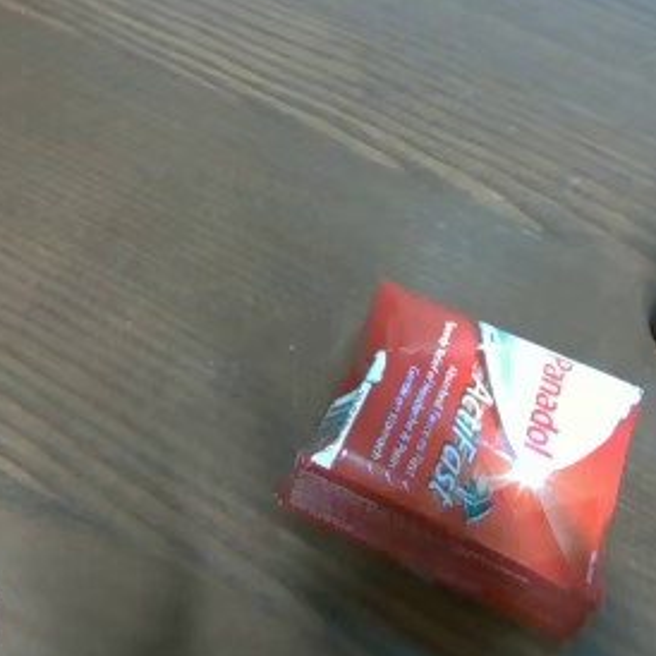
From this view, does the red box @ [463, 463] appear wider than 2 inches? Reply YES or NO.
YES
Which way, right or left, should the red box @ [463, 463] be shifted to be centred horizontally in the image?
Left
